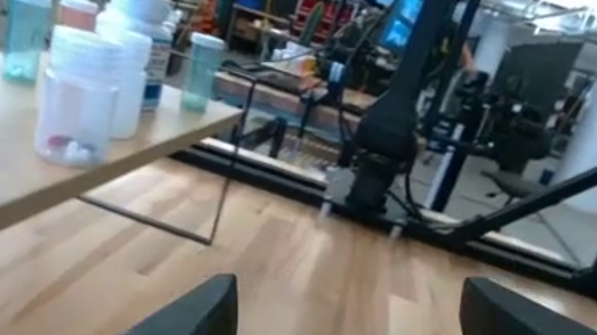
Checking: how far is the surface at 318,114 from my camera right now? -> 180.7 cm
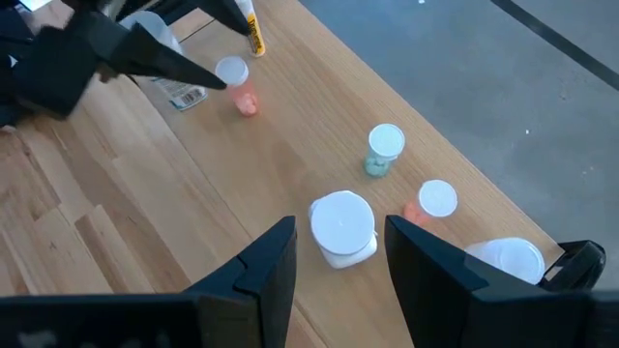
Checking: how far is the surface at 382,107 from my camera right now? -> 30.4 cm
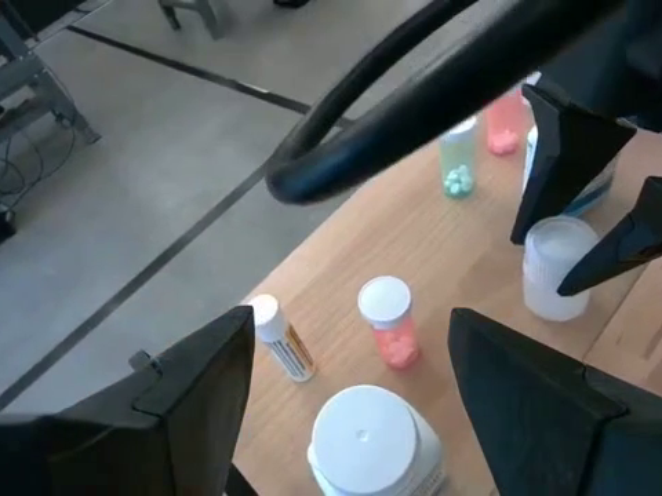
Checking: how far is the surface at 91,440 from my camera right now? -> 4.1 cm
